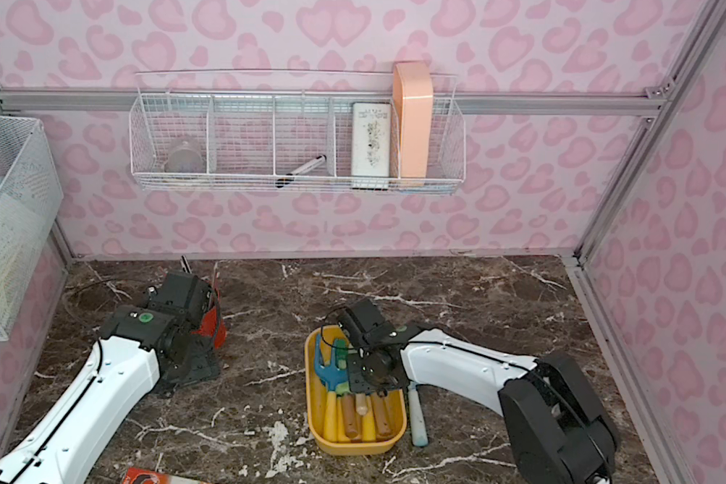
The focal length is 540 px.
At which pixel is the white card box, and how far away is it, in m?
(371, 121), 0.935 m
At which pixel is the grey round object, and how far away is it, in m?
(184, 160), 0.990 m
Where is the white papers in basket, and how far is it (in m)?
(6, 243), 0.876 m
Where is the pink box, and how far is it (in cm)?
(412, 85), 83.1 cm
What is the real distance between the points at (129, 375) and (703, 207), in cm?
97.6
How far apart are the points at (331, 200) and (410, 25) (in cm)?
37.7
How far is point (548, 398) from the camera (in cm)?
59.5
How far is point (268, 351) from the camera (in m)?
1.076
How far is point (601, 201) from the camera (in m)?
1.153
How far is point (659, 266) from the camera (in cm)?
104.0
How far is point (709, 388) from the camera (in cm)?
92.1
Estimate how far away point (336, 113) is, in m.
0.968
